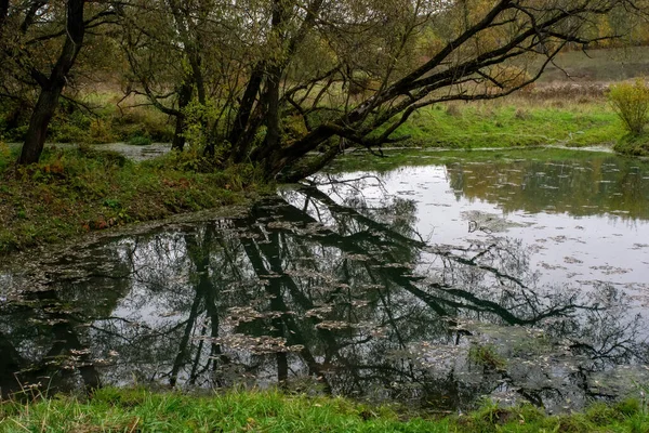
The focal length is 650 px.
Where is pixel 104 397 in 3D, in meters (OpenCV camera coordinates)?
(-1.88, 1.55, 5.52)

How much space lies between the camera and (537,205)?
631 inches

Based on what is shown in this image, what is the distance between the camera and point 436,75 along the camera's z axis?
14.7 m

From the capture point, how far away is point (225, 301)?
8.83 metres

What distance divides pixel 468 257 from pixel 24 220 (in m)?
7.69

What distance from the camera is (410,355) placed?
6.92 metres

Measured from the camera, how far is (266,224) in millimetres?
13617

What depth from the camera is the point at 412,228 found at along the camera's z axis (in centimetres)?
1342

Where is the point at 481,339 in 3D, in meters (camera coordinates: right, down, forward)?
(1.80, 1.41, 7.39)

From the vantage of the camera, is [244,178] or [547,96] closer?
[244,178]

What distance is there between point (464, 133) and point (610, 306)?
79.0 feet

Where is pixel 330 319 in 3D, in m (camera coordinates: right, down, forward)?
(0.07, 1.29, 8.05)

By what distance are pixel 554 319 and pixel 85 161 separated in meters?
10.7

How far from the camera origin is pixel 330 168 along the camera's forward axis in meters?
23.6

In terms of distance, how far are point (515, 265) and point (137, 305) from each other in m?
5.93

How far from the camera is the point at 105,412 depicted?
165 inches

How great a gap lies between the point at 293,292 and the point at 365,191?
992cm

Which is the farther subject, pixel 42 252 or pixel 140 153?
pixel 140 153

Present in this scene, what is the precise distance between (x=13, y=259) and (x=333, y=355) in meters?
5.97

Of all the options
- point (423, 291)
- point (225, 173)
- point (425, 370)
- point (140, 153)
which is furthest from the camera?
point (140, 153)

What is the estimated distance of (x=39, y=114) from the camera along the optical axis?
12977mm

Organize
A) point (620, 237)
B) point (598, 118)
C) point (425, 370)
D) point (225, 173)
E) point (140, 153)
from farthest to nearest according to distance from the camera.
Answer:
1. point (598, 118)
2. point (140, 153)
3. point (225, 173)
4. point (620, 237)
5. point (425, 370)

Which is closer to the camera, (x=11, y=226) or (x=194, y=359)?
(x=194, y=359)
